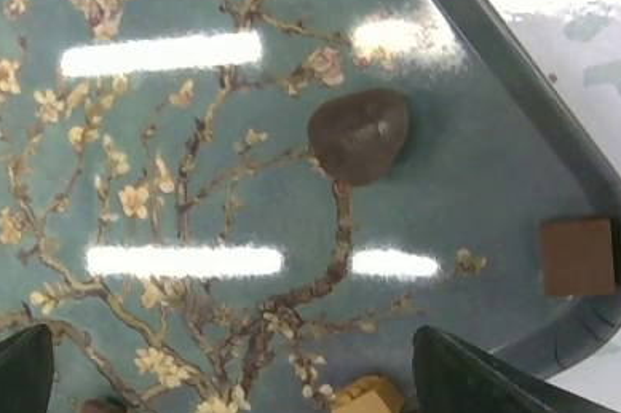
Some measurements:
Prompt: Would the gripper have to move left to line up with the tray at (39, 121)? Return a boolean.
Response: True

Prompt: Can you confirm whether the gripper is to the right of the dark round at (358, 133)? Return a boolean.
Response: False

